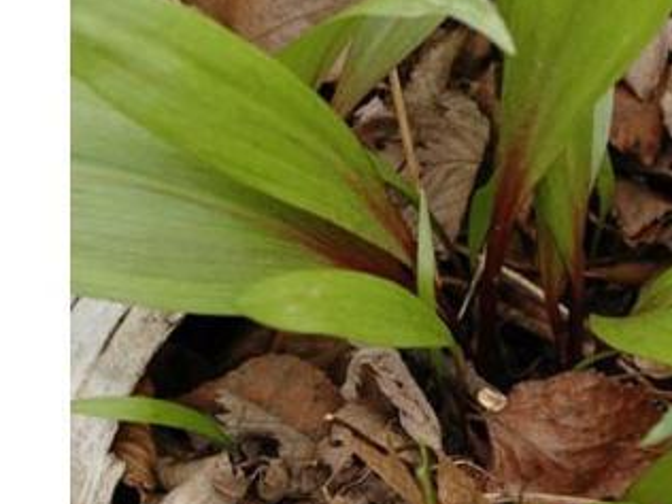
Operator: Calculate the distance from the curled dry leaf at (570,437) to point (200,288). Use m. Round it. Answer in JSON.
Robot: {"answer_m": 0.12}
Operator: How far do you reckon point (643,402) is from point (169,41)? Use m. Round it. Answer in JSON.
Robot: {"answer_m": 0.18}
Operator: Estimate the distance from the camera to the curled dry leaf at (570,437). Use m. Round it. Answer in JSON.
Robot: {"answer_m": 0.80}
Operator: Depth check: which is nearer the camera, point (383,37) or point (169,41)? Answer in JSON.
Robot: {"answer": "point (169,41)"}
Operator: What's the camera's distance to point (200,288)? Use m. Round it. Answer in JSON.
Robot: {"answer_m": 0.76}
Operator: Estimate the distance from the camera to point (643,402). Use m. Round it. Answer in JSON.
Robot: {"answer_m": 0.80}
